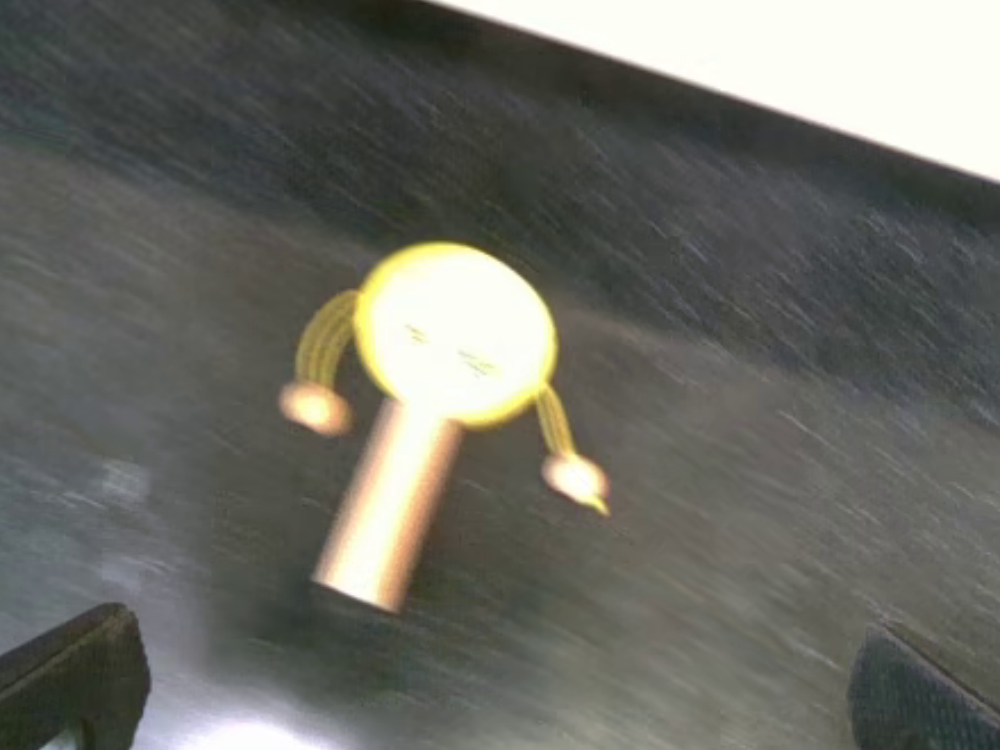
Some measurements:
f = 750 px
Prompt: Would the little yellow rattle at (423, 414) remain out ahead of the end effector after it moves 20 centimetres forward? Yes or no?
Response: No.

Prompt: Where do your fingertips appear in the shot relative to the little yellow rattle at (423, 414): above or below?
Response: In the shot, the fingertips are below the little yellow rattle at (423, 414).

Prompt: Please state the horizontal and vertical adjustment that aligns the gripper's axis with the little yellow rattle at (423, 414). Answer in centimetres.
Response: Go 2.2 centimetres to the left and 2.6 centimetres down.

